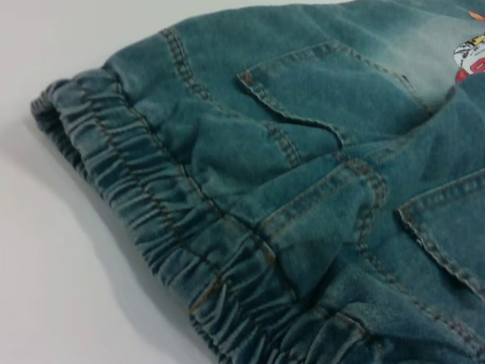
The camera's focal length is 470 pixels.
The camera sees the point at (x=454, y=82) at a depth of 38.8 centimetres.
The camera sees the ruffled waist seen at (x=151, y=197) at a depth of 22.1 centimetres.
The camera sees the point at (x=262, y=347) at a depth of 19.5 centimetres.
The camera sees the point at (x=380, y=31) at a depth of 41.0 centimetres.
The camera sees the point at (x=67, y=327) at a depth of 18.6 centimetres.
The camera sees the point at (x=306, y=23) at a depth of 37.0 centimetres.
